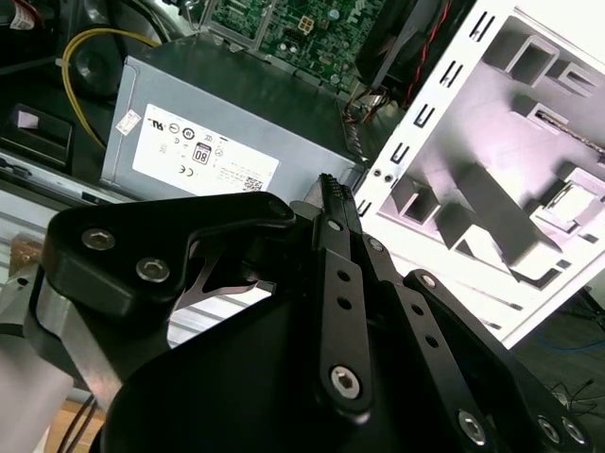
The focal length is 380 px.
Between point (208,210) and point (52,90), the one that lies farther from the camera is point (52,90).
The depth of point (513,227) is 28 cm.
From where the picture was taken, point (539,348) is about 176 cm away.
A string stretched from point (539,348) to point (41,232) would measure 204 cm.
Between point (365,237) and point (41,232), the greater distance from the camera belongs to point (41,232).
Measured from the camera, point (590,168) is 37 cm away.
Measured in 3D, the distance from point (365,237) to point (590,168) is 36 cm.
